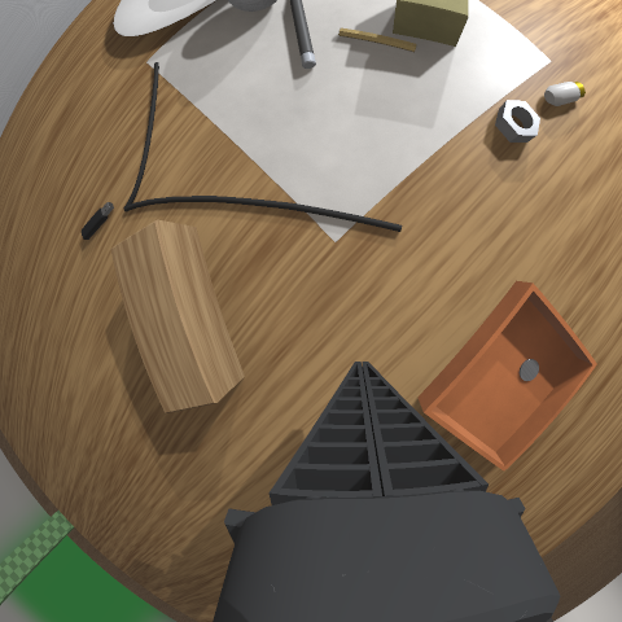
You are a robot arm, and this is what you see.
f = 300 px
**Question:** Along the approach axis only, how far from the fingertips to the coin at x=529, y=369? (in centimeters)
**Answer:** 3.5 centimeters along the approach axis.

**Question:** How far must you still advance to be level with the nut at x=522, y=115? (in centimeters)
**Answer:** 5.8 centimeters ahead.

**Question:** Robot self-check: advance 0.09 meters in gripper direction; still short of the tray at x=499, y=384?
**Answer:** no

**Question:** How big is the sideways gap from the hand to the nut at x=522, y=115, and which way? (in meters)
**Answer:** Best guess: 0.137 meters to the right.

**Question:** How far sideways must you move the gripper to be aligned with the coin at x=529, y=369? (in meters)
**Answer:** Around 0.143 meters to the right.

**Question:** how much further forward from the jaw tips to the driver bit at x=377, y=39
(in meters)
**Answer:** Close to 0.074 meters.

